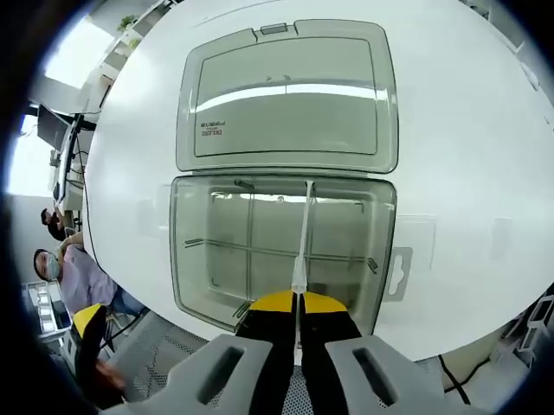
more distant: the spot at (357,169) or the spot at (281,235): the spot at (281,235)
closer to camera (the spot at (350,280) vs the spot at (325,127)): the spot at (325,127)
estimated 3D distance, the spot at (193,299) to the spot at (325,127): 0.181 m
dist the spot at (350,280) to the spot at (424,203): 0.095 m
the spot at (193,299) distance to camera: 0.137 m
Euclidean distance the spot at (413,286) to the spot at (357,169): 0.122 m
